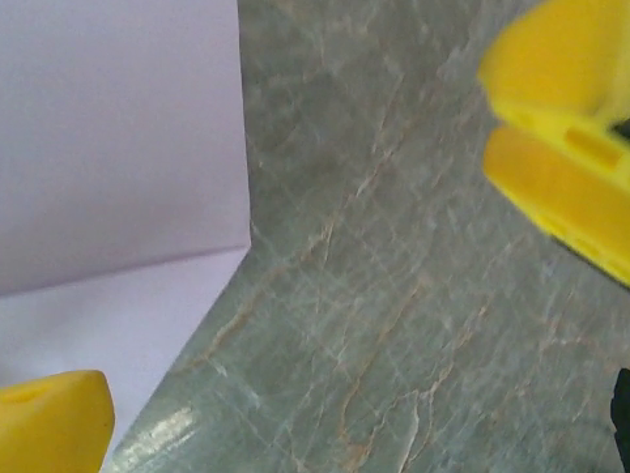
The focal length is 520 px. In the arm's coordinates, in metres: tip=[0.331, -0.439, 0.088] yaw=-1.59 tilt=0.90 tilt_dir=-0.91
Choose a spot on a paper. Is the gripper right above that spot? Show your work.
Paper: pixel (94, 235)
Going straight down, the gripper lands at: (195, 344)
Offset right in the image ≈ -0.027 m
Offset up in the image ≈ 0.030 m
Image right, in the arm's axes = (cos(yaw), sin(yaw)) = (cos(-1.59), sin(-1.59)) = (-0.019, -1.000)
Image up, in the arm's axes = (-sin(yaw), cos(yaw)) = (1.000, -0.019)
Move = offset right × image right + offset up × image up = -0.027 × (-0.019, -1.000) + 0.030 × (1.000, -0.019) = (0.031, 0.026) m
Target = tip + move = (0.331, -0.439) + (0.031, 0.026) = (0.362, -0.413) m
Length of the move = √(0.031² + 0.026²) = 0.040 m
Lined up (within 0.02 m)? 0.040 ≥ 0.02, so no
